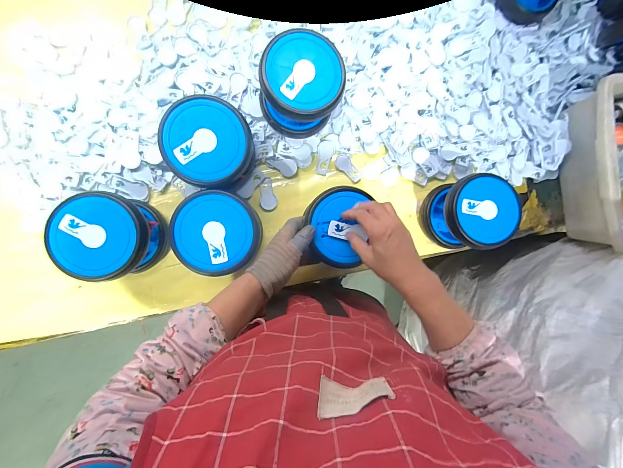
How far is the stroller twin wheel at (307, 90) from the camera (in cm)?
48.7
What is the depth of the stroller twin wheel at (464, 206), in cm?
54.2
